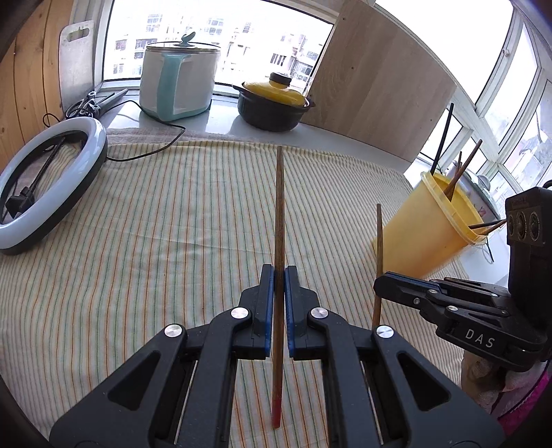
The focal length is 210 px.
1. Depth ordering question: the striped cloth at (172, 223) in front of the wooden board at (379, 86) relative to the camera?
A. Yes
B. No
A.
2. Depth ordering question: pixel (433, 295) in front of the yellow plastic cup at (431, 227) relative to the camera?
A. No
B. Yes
B.
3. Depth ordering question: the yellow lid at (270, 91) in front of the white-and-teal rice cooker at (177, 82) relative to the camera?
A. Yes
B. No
B.
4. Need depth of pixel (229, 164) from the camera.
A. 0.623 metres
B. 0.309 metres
B.
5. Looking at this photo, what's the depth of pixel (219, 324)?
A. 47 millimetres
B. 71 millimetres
B.
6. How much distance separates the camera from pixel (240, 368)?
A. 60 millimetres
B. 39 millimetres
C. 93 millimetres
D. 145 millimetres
D.
